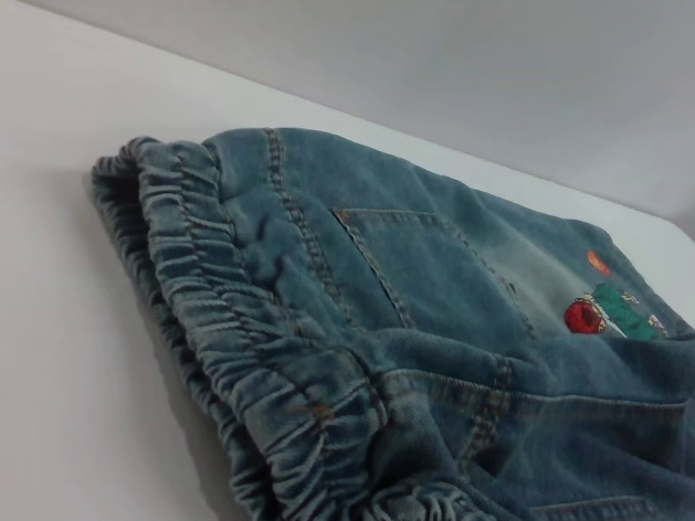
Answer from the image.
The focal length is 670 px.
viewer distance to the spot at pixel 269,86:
0.49 metres
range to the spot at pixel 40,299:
0.28 metres
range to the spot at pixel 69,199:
0.32 metres
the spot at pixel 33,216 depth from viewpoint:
0.30 metres
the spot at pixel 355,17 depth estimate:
0.45 metres
